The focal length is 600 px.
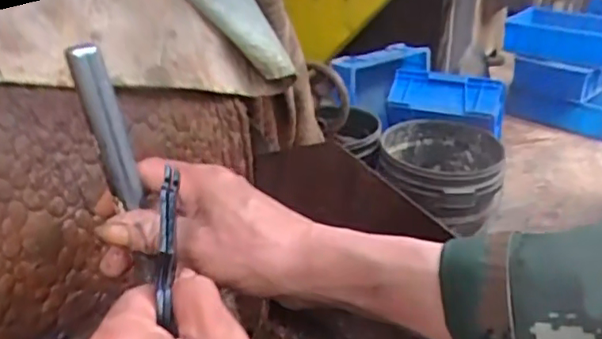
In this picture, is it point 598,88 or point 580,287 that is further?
point 598,88

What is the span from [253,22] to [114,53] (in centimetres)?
15.6

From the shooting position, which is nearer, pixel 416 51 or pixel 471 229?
pixel 471 229

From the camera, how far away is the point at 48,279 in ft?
1.30

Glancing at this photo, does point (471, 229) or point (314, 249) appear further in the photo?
point (471, 229)

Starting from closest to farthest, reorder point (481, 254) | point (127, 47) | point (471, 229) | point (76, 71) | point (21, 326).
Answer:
point (481, 254) < point (76, 71) < point (21, 326) < point (127, 47) < point (471, 229)

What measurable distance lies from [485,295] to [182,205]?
7.02 inches

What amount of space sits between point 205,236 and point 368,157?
146.7 centimetres

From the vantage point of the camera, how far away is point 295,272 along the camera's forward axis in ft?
1.04

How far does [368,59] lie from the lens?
82.53 inches

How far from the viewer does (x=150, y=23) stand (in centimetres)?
49.0

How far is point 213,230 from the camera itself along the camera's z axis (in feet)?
1.08

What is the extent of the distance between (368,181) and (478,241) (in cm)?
21.7

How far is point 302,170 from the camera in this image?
0.58 m

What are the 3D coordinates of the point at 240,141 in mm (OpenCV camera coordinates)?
(-58, -27, 575)

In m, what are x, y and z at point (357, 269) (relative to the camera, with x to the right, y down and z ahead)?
(0.029, 0.052, 0.310)

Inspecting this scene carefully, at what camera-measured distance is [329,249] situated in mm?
314

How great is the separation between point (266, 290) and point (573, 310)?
0.15 metres

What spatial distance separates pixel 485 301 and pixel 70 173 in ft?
0.94

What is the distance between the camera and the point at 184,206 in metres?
0.35

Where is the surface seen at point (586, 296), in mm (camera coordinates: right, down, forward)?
(125, 56, 262)

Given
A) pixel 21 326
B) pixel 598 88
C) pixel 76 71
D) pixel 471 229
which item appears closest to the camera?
pixel 76 71

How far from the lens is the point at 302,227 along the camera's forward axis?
1.076ft
